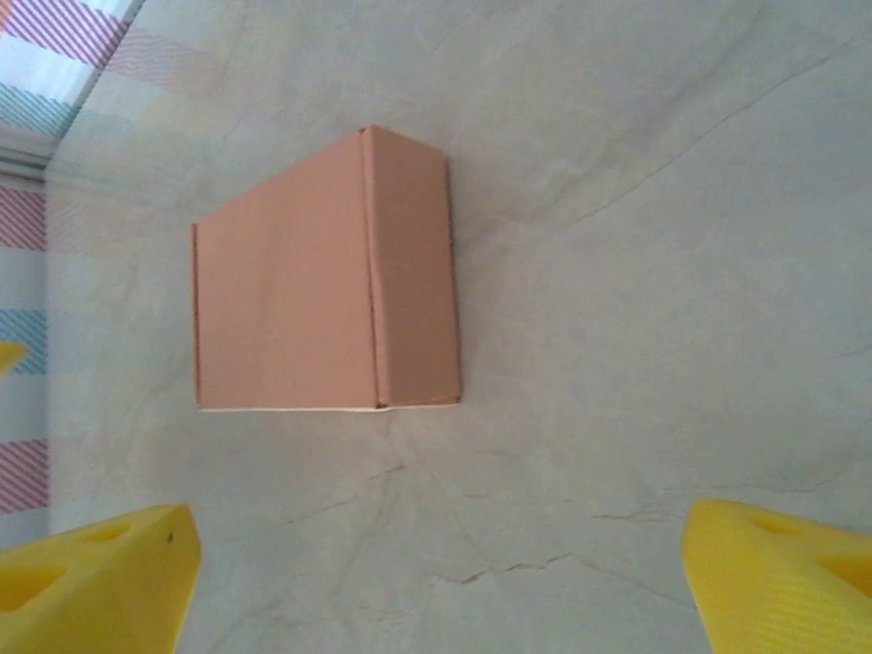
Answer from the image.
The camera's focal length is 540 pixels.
### please estimate depth for the box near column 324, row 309
Roughly is fine.
Its depth is about 21 cm.

### Is the box on the gripper's line, within 2 cm?
No

